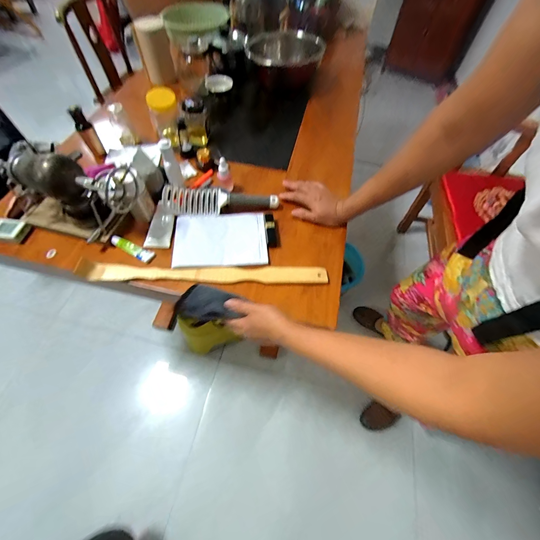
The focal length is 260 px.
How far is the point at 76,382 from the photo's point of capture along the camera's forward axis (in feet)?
3.662

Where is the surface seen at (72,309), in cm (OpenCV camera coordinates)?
(-88.5, 17.8, 118.9)

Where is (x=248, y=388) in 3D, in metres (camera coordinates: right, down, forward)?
(-0.086, 0.478, 1.069)

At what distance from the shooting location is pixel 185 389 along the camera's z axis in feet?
3.475

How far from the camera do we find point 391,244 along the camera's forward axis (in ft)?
4.863

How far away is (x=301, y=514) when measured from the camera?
3.034 feet

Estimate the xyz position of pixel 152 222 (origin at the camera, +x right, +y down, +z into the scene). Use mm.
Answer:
(-245, -98, 553)

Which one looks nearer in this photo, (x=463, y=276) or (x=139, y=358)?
(x=463, y=276)

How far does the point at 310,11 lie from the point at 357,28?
270 mm

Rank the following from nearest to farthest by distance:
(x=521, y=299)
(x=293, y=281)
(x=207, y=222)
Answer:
(x=521, y=299) → (x=293, y=281) → (x=207, y=222)

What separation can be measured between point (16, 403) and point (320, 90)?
1678 millimetres

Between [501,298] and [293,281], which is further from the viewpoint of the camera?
[293,281]

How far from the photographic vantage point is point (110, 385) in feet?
3.640

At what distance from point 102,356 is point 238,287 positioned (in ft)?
3.267

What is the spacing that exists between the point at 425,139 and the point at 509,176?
1.068m

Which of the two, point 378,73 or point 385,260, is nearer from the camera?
point 385,260

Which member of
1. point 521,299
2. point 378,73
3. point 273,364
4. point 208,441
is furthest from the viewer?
point 378,73

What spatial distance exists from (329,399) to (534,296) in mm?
858

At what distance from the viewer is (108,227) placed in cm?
52.6

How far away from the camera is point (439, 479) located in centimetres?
93.5

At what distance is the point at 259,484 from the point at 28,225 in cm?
105.4

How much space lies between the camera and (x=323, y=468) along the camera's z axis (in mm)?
976

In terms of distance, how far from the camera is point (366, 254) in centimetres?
149.3
